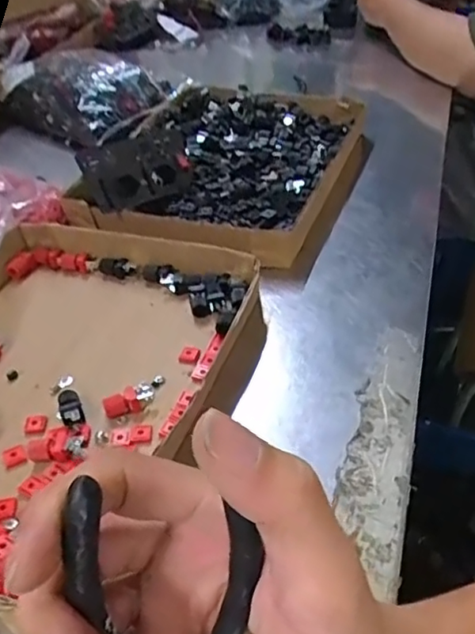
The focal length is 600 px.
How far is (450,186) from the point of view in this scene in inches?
42.71

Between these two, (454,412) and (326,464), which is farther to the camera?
(454,412)

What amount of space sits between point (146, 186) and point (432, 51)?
53.2cm

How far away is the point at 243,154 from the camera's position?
67.9 cm

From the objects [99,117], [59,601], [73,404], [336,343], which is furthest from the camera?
[99,117]

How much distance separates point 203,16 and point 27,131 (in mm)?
502

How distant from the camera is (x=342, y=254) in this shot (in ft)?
1.796

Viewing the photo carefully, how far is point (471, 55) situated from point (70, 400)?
69.8 cm

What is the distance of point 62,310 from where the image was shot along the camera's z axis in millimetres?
508

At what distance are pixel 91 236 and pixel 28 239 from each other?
62 millimetres

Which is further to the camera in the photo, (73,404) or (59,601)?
(73,404)

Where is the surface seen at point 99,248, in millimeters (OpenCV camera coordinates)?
(-119, -57, 543)

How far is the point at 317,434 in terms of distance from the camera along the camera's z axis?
15.30 inches

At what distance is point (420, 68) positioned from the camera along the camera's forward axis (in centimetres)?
92.8

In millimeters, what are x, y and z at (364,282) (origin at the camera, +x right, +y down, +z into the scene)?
(109, -28, 513)

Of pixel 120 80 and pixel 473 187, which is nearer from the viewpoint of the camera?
pixel 120 80

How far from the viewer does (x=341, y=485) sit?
0.355 meters

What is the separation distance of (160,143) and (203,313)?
0.743ft

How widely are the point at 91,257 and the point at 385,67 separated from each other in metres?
0.670

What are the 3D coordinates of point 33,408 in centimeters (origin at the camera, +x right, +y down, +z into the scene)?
(-14.0, 6.4, 41.9)

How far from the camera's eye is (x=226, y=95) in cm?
77.1

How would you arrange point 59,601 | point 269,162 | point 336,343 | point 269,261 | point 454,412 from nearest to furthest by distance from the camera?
point 59,601 → point 336,343 → point 269,261 → point 269,162 → point 454,412

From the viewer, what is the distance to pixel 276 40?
3.486ft
